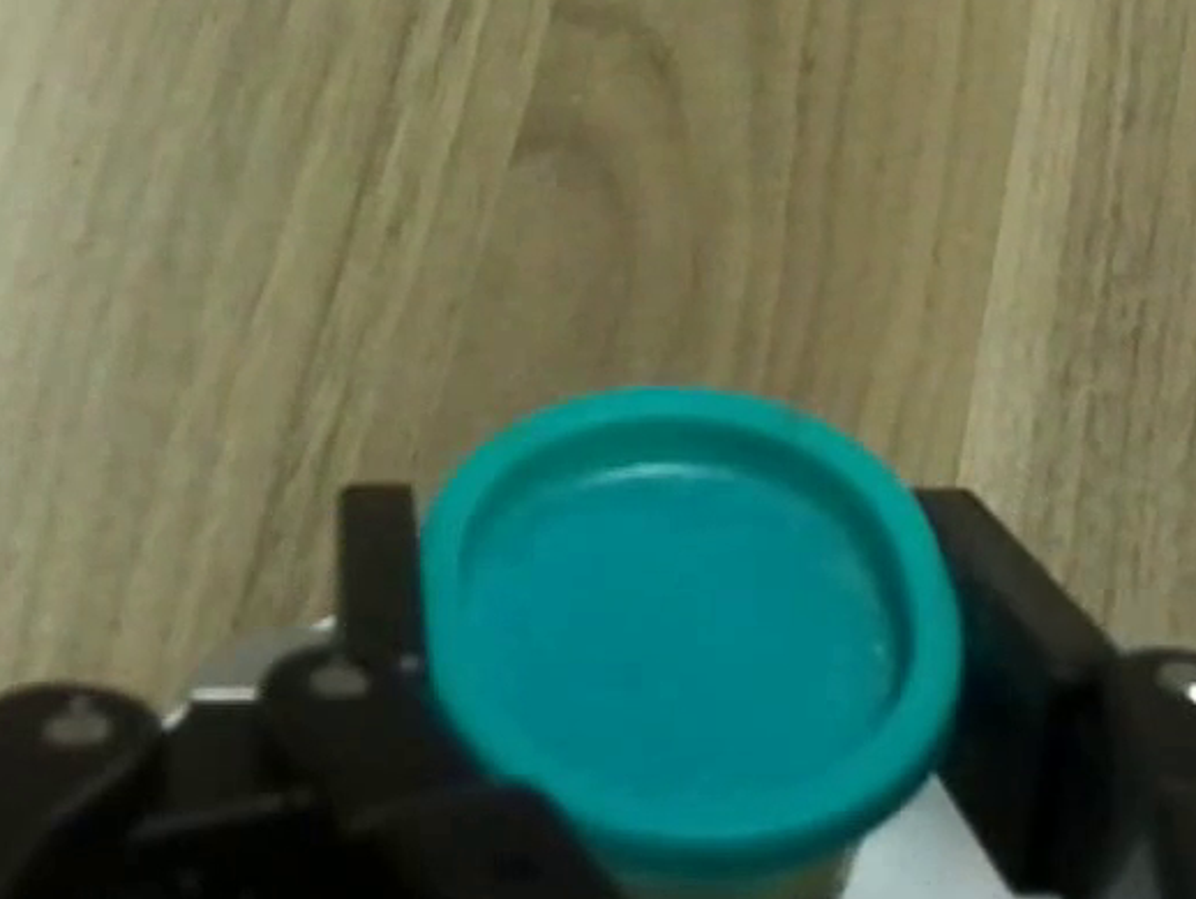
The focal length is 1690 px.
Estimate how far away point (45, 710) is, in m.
0.116
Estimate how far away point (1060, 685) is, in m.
0.130
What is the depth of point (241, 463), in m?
0.222
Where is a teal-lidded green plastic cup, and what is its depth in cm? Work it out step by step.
Location: (679, 560)
Edges: (495, 437), (891, 811)
Size in the image = sqrt((891 - 495)^2 + (811 - 437)^2) = 545 px
True size: about 4.7 cm
Distance = focal length * true size / size in the image = 1690 * 4.7 / 545 = 14.6 cm
